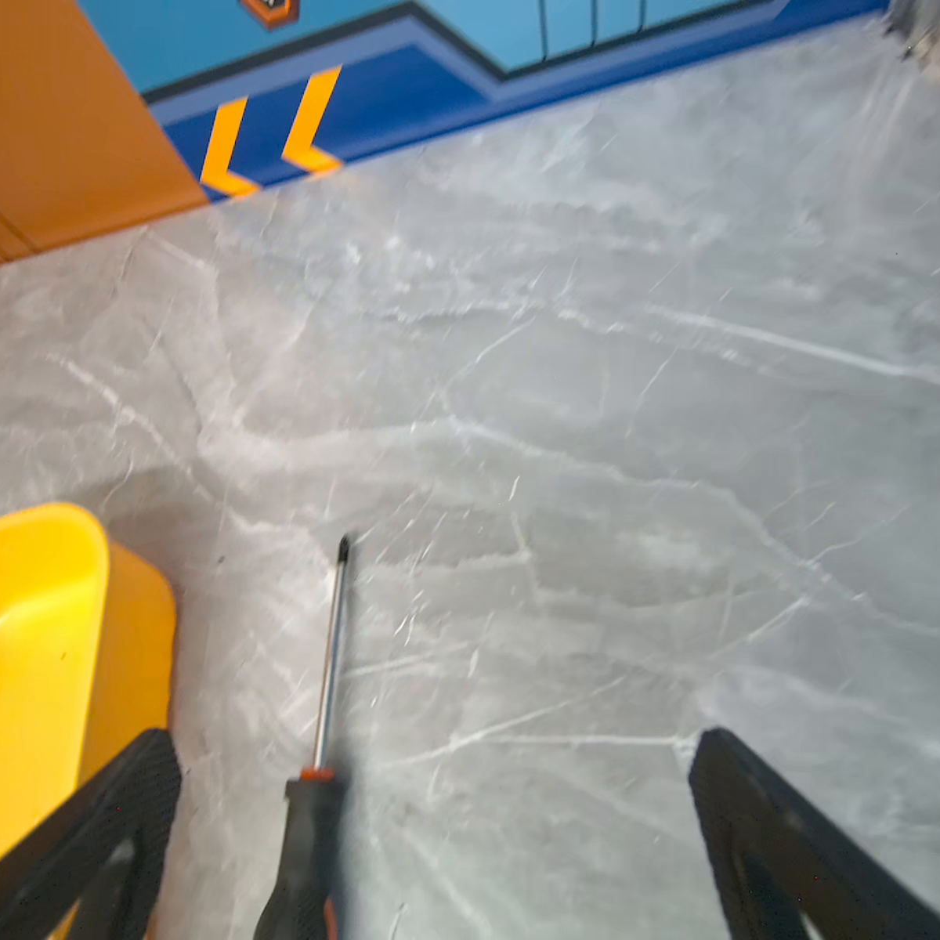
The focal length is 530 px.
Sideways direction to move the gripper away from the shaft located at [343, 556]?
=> right
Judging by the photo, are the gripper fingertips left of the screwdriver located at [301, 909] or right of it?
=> right
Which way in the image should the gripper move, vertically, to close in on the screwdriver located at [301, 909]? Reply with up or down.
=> down
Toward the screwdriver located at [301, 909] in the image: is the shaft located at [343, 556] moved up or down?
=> down
